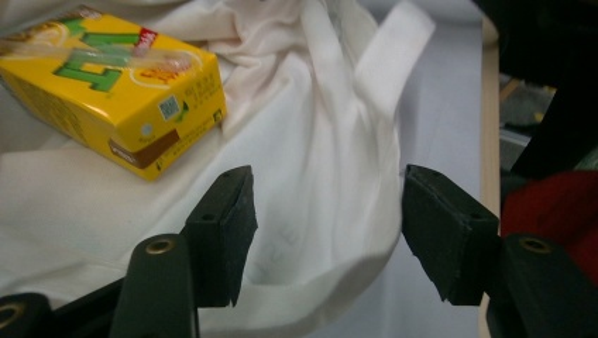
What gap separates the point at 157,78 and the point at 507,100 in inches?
64.37

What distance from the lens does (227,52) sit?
0.717 feet

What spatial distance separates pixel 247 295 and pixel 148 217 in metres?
0.076

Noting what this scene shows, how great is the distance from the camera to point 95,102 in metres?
0.135

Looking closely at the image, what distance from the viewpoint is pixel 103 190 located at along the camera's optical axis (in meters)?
0.154

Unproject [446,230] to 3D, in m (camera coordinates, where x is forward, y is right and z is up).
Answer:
(0.076, 0.037, -0.015)

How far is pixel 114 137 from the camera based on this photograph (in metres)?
0.135

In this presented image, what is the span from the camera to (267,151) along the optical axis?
171 millimetres

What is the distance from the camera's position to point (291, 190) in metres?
0.165

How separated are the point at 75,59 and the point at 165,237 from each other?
0.139 m

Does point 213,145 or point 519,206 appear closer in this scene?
point 213,145

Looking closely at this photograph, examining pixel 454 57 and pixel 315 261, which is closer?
pixel 315 261

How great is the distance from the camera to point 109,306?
65mm

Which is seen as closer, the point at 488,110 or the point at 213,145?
the point at 213,145

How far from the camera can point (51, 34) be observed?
16.7 cm

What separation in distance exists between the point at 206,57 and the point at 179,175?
2.54 inches

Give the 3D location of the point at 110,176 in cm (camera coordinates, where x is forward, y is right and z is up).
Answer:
(15.8, -9.8, -0.4)

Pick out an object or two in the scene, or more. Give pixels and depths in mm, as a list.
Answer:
- cloth [316, 106]: 194 mm
- carton [105, 85]: 143 mm
